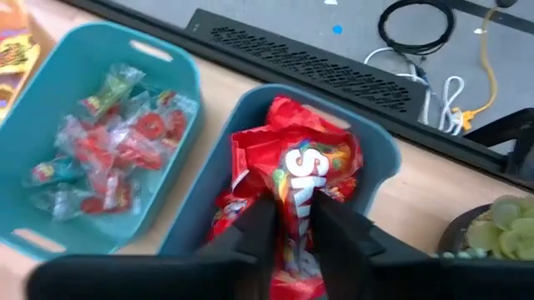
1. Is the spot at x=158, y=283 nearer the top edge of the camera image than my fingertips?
no
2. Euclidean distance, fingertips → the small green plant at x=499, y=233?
about 7.9 inches
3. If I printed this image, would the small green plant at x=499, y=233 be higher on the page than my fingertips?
no
